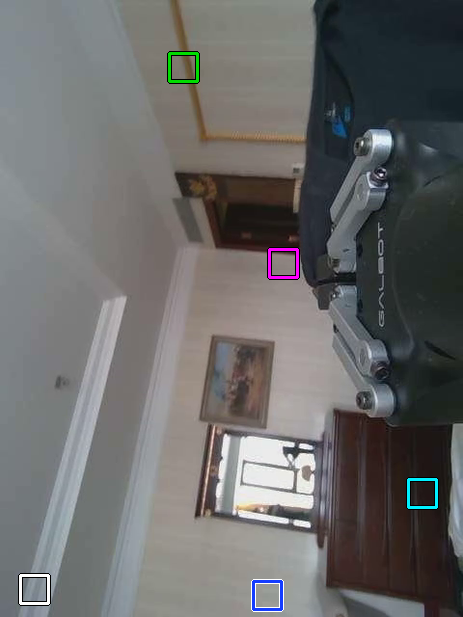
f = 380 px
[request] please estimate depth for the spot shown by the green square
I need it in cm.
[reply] 208 centimetres.
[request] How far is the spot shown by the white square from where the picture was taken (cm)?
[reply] 211 centimetres.
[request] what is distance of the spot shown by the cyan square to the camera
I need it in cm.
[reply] 258 centimetres.
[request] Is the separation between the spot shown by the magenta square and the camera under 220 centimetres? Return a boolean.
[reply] False
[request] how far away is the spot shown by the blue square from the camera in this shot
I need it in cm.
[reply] 284 centimetres.
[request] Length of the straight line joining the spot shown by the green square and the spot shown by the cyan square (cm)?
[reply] 307 centimetres.
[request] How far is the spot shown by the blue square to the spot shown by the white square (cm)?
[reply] 165 centimetres.
